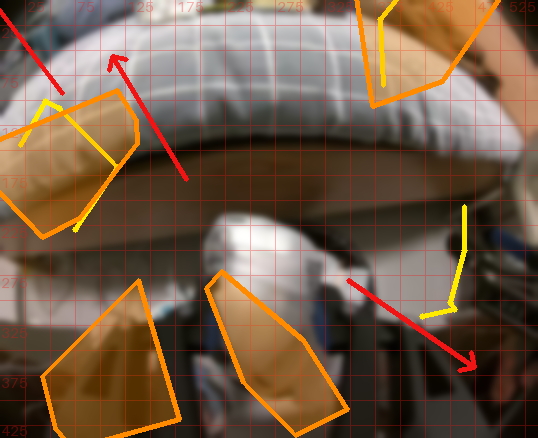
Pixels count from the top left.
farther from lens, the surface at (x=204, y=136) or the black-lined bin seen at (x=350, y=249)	black-lined bin seen at (x=350, y=249)
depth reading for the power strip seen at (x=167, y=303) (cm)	46.9
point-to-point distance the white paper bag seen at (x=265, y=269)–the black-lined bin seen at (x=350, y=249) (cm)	26.8
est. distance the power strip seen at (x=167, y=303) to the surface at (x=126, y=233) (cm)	27.9
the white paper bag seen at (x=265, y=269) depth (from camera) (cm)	9.2
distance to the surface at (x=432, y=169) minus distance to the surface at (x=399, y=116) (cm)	11.8
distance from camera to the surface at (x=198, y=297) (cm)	8.9
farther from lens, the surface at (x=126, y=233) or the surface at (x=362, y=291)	surface at (x=126, y=233)
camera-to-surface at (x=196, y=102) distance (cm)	10.8
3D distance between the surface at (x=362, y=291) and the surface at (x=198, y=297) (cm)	10.9
